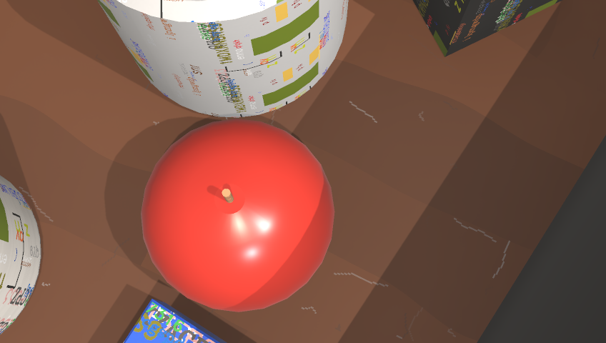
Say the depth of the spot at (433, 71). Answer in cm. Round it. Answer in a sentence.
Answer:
It's about 32 cm away.
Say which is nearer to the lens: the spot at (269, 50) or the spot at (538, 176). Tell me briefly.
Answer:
Looks like the spot at (269, 50).
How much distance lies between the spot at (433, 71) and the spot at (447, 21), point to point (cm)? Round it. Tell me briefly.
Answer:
Roughly 3 cm.
